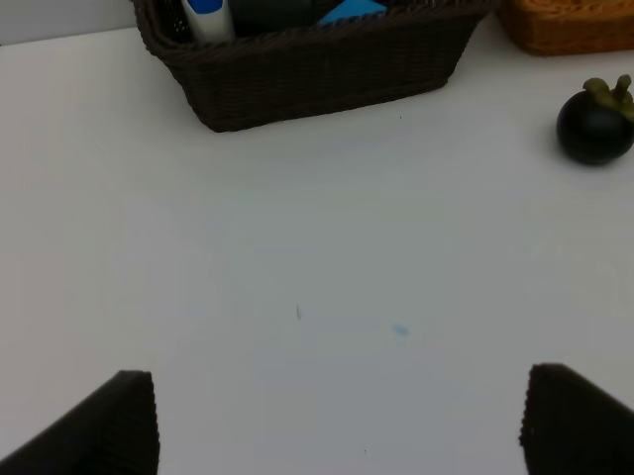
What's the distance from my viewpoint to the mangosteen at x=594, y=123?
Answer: About 46.9 centimetres
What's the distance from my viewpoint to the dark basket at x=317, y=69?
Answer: About 48.2 centimetres
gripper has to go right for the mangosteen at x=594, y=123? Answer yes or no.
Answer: Yes
